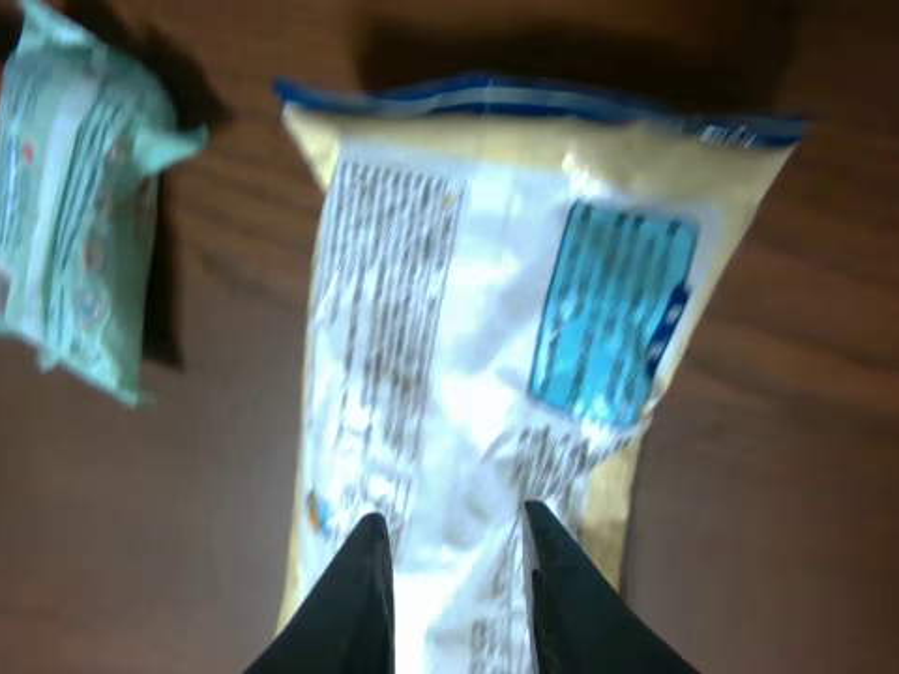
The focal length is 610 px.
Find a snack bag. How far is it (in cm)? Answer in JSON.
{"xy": [87, 141], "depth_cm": 18.9}
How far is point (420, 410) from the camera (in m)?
0.178
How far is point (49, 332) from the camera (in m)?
0.210
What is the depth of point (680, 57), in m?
0.181
